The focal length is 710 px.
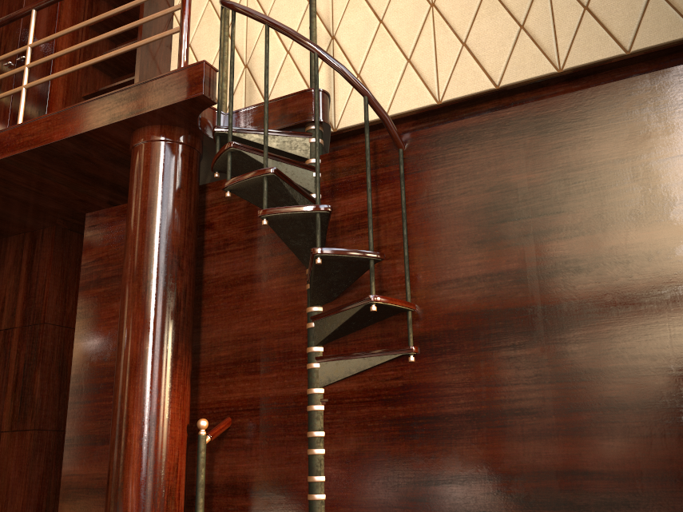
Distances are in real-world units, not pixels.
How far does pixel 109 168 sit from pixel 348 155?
1305mm

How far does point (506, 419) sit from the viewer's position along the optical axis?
2.48 metres

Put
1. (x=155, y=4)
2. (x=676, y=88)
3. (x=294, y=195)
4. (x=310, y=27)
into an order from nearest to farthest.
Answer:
1. (x=676, y=88)
2. (x=294, y=195)
3. (x=310, y=27)
4. (x=155, y=4)

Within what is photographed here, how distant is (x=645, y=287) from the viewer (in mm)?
2364

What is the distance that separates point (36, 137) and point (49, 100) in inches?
47.2

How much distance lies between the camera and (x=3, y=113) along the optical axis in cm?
460

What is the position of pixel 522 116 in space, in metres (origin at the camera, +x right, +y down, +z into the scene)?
(0.70, -0.54, 2.73)

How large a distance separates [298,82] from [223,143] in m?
1.03

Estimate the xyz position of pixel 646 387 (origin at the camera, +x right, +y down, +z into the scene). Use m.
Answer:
(0.99, 0.43, 2.29)

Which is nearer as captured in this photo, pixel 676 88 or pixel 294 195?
pixel 676 88

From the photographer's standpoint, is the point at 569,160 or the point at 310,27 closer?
the point at 569,160

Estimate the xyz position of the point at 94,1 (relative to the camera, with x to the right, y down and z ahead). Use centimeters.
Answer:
(-169, -174, 483)

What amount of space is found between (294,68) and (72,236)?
1760 millimetres

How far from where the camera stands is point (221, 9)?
10.8 feet

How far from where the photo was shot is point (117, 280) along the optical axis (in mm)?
3555

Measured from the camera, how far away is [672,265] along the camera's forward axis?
2.34 m

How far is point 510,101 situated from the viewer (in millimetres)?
3494

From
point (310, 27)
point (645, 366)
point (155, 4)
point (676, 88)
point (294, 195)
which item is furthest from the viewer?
point (155, 4)

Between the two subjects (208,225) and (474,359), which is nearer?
(474,359)

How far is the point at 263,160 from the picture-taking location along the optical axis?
9.66 ft

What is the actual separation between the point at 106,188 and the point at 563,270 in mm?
2473

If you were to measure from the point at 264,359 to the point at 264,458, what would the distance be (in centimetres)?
40

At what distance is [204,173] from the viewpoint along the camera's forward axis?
3.67 m
